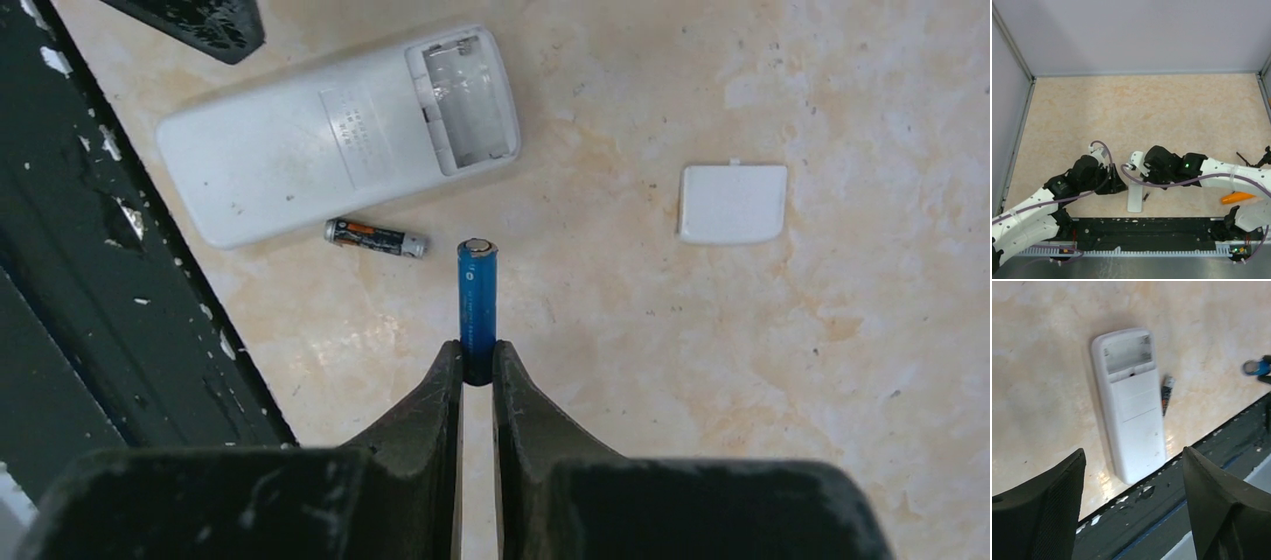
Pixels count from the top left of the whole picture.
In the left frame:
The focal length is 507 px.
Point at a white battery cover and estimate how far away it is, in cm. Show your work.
Location: (733, 203)
Edges: (730, 245), (734, 161)
Apparent span = √((734 − 730)² + (245 − 161)²) = 84 px
Physical span ≈ 3.8 cm
Distance = focal length × physical span / apparent span = 507 × 3.8 / 84 = 22.9 cm
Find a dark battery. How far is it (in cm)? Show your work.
Location: (376, 238)
Edges: (325, 228), (426, 248)
Apparent span = √((426 − 325)² + (248 − 228)²) = 103 px
Physical span ≈ 4.2 cm
Distance = focal length × physical span / apparent span = 507 × 4.2 / 103 = 20.7 cm
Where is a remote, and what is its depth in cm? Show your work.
Location: (316, 140)
Edges: (177, 188), (509, 87)
Apparent span = √((509 − 177)² + (188 − 87)²) = 347 px
Physical span ≈ 13.2 cm
Distance = focal length × physical span / apparent span = 507 × 13.2 / 347 = 19.3 cm
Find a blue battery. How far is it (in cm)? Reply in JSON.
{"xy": [477, 297], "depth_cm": 13.3}
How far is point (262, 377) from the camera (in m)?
0.235
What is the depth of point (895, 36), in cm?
21.6
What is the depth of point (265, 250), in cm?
21.6
